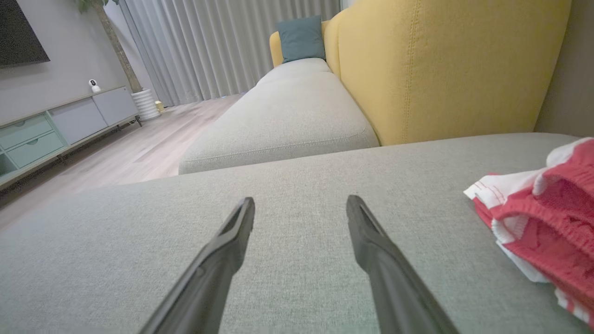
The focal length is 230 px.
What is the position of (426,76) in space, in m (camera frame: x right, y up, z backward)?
(0.243, 0.204, -0.423)

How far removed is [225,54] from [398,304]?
3.899m

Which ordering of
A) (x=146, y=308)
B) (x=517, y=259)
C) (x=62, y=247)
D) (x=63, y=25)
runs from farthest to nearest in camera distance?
(x=63, y=25)
(x=62, y=247)
(x=146, y=308)
(x=517, y=259)

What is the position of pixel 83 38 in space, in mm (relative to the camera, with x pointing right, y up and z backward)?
(-2382, 1633, -2394)

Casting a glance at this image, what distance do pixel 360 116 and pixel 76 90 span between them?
3105 mm

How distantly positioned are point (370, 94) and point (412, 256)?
0.577 metres

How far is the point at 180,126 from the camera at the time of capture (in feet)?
7.894

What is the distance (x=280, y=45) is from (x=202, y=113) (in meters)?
1.213

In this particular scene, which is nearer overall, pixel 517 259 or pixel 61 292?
pixel 517 259

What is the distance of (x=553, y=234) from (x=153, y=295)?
0.321 meters

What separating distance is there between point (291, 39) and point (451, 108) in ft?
7.748

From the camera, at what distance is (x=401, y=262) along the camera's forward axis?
0.070m

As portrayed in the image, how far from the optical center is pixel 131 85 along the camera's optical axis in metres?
2.921

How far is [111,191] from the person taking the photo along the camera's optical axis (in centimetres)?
44.1

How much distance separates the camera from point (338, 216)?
0.793ft

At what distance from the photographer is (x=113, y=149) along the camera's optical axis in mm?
2143

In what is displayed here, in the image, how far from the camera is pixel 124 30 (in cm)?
295.1

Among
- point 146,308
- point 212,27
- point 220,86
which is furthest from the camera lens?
point 220,86

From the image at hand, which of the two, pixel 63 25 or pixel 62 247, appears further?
pixel 63 25

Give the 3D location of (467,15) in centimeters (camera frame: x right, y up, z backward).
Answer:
(28.2, 28.3, -36.2)

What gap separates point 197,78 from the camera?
344.4 centimetres

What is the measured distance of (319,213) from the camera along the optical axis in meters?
0.250

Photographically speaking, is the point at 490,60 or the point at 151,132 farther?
the point at 151,132
